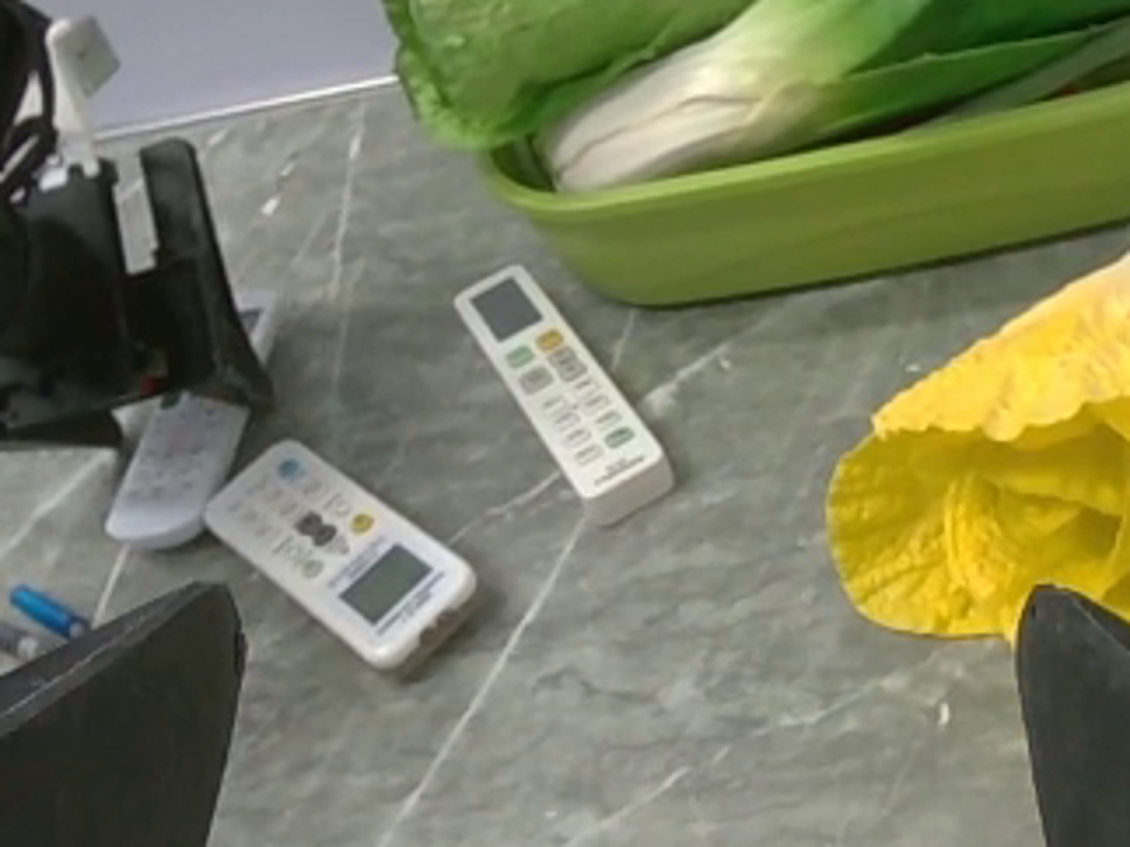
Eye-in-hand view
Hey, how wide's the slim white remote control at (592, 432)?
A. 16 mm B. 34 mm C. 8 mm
B
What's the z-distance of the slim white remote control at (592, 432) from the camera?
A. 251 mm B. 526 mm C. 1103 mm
B
